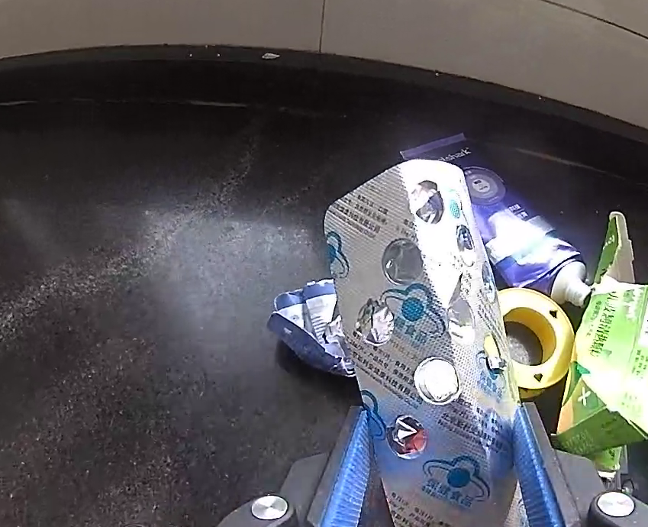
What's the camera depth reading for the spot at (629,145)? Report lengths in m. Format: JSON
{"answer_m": 0.283}

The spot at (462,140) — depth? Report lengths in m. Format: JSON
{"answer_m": 0.311}

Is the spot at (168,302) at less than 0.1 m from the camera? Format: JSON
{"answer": false}

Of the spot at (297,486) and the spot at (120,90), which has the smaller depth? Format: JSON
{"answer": "spot at (297,486)"}

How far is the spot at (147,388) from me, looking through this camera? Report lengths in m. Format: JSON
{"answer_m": 0.223}

